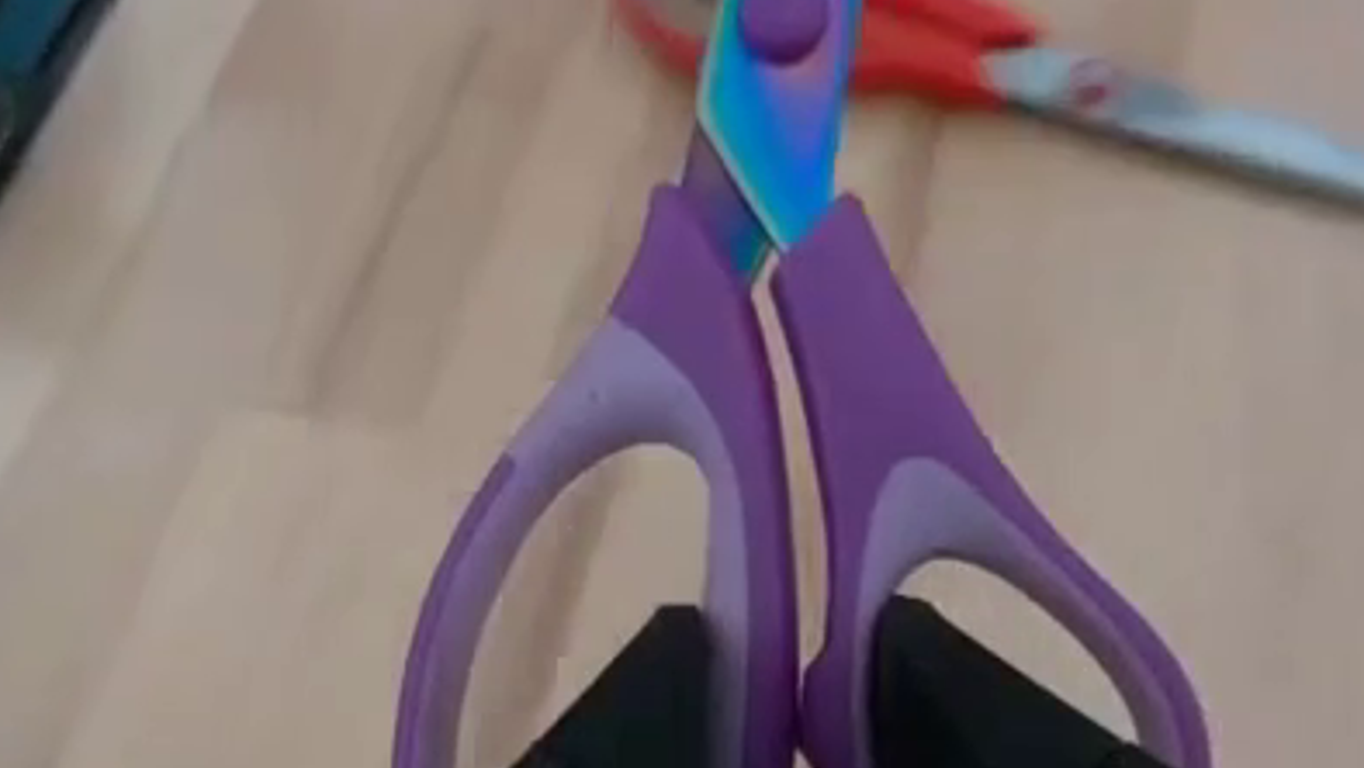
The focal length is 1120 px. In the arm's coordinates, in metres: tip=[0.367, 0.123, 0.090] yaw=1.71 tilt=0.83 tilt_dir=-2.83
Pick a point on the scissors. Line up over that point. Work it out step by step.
Scissors: at (957, 53)
Going straight down, the gripper lands at: (778, 645)
Gap right in the image ≈ 0.037 m
Gap up in the image ≈ 0.155 m
Image right, in the arm's axes = (cos(yaw), sin(yaw)) = (cos(1.71), sin(1.71)) = (-0.139, 0.990)
Image up, in the arm's axes = (-sin(yaw), cos(yaw)) = (-0.990, -0.139)
Move = gap right * image right + gap up * image up = 0.037 * (-0.139, 0.990) + 0.155 * (-0.990, -0.139) = (-0.159, 0.015) m
Goal = tip + move = (0.367, 0.123) + (-0.159, 0.015) = (0.208, 0.138) m
Distance to move = sqrt((-0.159)^2 + 0.015^2) = 0.160 m
Lined up before moving (within 0.02 m)? 0.160 >= 0.02, so no
